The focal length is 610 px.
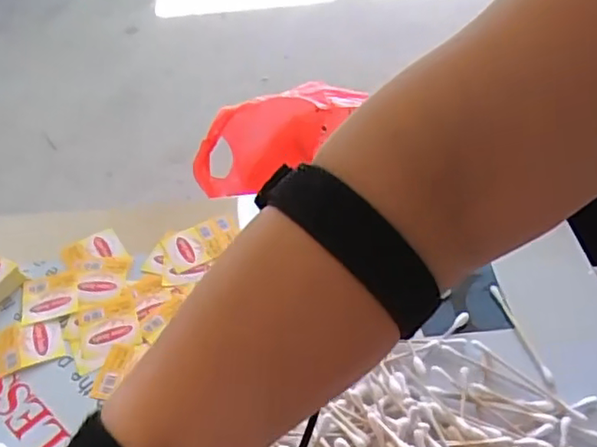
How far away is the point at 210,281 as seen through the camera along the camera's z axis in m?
0.212

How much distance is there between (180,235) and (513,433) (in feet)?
0.859

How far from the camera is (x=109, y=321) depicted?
1.329ft

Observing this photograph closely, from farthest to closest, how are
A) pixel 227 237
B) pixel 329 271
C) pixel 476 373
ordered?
1. pixel 227 237
2. pixel 476 373
3. pixel 329 271

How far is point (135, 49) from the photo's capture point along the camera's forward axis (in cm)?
162.7

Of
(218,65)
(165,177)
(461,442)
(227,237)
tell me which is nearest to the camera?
(461,442)

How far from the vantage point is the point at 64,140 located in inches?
51.93

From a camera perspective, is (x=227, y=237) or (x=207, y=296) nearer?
(x=207, y=296)

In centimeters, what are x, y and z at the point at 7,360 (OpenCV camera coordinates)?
(-19.0, 9.0, 38.6)

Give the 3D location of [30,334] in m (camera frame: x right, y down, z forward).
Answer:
(-0.181, 0.075, 0.399)

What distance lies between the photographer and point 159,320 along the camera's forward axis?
1.325 feet

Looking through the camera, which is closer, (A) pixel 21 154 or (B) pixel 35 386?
(B) pixel 35 386

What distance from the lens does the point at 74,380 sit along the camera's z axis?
377 mm

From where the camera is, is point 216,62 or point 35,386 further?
point 216,62

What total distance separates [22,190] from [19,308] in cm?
93.9

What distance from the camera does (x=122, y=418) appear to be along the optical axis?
203 mm

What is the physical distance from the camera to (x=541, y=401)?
1.149ft

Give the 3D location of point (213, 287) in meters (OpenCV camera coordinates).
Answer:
(-0.030, 0.022, 0.209)

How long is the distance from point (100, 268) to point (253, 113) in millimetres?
557

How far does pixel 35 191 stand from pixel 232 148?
545 millimetres

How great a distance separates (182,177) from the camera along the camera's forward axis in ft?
4.014

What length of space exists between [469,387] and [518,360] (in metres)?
0.041

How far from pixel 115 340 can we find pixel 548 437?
26.6cm
